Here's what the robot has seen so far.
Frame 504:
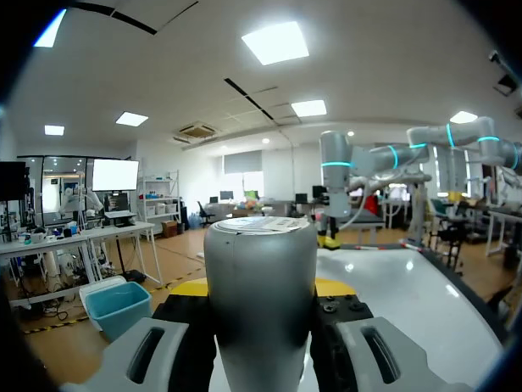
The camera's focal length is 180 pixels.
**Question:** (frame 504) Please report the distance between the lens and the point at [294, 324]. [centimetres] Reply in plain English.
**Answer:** The distance between the camera and the point at [294, 324] comes out to 6.6 cm.

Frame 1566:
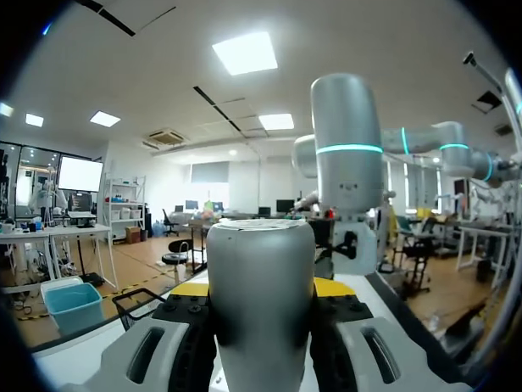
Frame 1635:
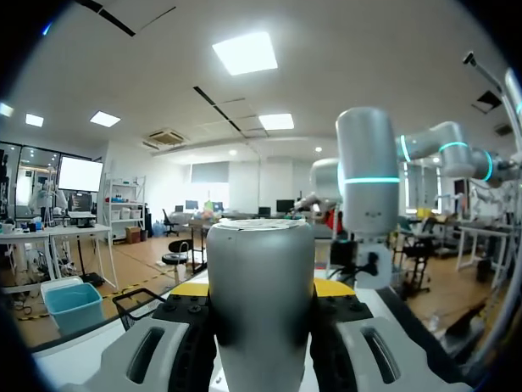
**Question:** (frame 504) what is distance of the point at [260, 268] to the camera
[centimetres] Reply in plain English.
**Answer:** The z-distance from the camera to the point at [260, 268] is 6.4 cm.

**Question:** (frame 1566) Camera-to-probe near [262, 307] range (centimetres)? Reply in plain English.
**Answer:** Along the camera's viewing axis, the probe near [262, 307] is 6.3 cm out.

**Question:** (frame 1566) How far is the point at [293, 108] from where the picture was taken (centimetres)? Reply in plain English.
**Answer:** The picture puts the point at [293, 108] at a depth of 276.6 cm.

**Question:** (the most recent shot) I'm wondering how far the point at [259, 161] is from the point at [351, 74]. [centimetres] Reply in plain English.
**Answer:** Straight-line distance, the point at [351, 74] to the point at [259, 161]: 364.3 cm.

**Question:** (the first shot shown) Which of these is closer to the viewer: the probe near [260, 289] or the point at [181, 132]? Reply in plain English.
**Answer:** Between the probe near [260, 289] and the point at [181, 132], the one that comes first in depth is the probe near [260, 289].

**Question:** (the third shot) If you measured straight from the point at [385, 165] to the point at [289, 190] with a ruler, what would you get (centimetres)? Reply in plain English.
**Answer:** From the point at [385, 165] to the point at [289, 190] it is 468.3 cm.

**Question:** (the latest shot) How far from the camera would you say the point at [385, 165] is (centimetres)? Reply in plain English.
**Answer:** By my estimate, the point at [385, 165] is 20.4 cm from the camera.

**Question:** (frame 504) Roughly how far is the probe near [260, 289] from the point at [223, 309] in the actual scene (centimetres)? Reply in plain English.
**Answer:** Measured point to point, the probe near [260, 289] and the point at [223, 309] are 2.3 cm apart.

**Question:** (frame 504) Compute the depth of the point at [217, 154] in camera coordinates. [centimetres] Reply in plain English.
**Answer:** The point at [217, 154] appears at a camera distance of 576.4 cm.

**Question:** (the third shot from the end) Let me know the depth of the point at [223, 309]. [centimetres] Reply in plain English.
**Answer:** From the lens, the point at [223, 309] is about 6.8 cm away.

